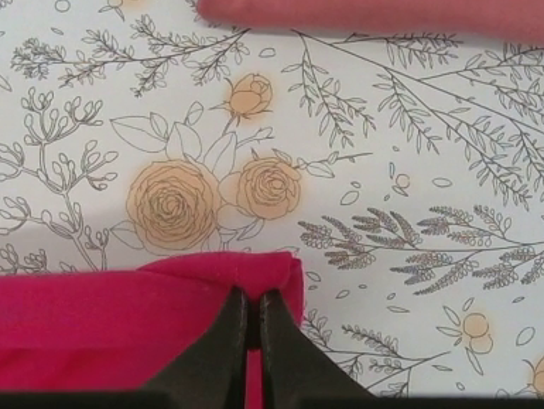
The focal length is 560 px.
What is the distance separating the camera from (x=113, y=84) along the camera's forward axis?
0.237m

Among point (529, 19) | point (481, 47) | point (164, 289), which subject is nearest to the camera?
point (164, 289)

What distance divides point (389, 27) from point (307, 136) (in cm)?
5.4

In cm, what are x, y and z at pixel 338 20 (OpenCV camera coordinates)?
(2.6, -7.3, 22.5)

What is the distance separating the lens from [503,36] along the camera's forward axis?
8.85 inches

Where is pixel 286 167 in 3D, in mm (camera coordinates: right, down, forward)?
(6, -15, 235)

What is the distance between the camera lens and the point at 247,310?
12.6 centimetres

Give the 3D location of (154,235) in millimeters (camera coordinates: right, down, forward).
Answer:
(-49, 13, 233)

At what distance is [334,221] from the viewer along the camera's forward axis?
0.234 meters

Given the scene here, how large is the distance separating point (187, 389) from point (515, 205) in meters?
0.196

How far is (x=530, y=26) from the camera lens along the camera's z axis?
0.220 meters

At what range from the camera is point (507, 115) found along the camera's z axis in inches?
9.35

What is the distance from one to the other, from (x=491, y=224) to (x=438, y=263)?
2.8 centimetres

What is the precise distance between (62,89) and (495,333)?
210mm

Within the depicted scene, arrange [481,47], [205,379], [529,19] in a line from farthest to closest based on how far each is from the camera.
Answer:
1. [481,47]
2. [529,19]
3. [205,379]

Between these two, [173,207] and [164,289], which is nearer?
[164,289]

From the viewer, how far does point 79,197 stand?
0.234 metres

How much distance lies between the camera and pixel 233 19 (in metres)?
0.228

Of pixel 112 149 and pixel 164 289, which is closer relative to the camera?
pixel 164 289

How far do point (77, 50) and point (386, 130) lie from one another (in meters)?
0.136

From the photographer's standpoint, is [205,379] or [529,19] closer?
[205,379]

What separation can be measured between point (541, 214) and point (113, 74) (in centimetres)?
19.1

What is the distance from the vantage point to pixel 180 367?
0.291 feet
